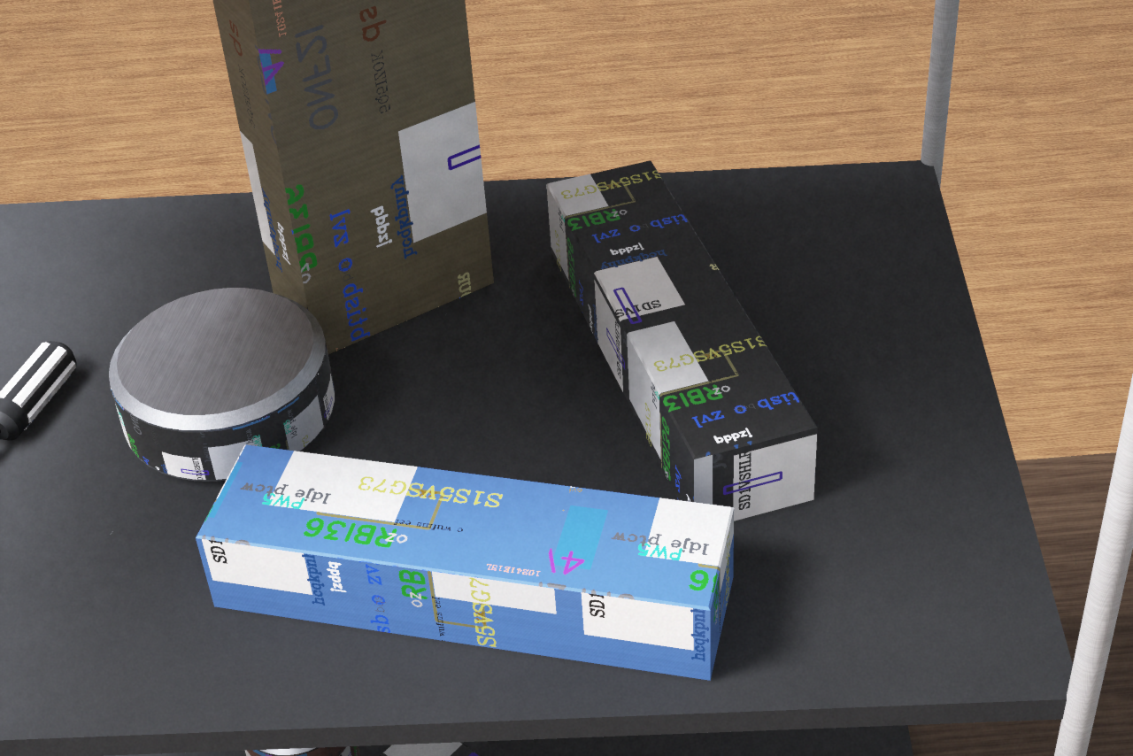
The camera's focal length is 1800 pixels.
spatial distance the box near (681,344) to the can near (221,381) (centimetres) = 17.7
the spot at (111,113) / the spot at (342,725) distance (centimetres) = 277.0
the spot at (878,555) distance to camera (centimetres) = 65.0
